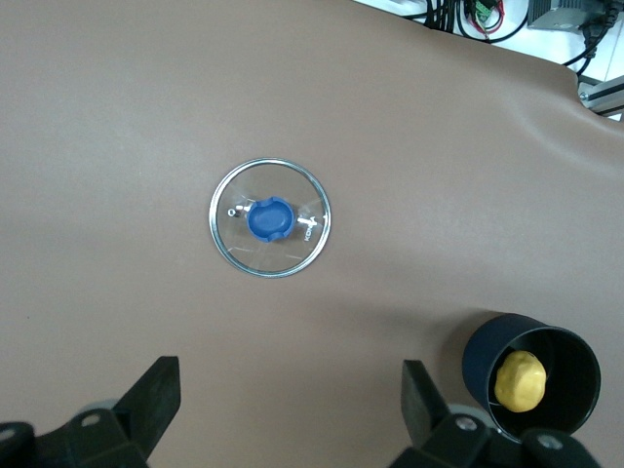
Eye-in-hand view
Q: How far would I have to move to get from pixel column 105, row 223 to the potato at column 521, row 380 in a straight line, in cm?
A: Approximately 63.2 cm.
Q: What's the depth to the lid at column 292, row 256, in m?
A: I'd estimate 0.557 m.
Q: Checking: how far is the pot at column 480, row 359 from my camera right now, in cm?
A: Approximately 54.1 cm.
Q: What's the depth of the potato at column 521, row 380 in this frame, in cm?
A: Close to 53.8 cm.
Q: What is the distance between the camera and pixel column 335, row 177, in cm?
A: Looks like 55.4 cm.
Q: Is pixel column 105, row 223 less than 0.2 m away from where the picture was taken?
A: No.
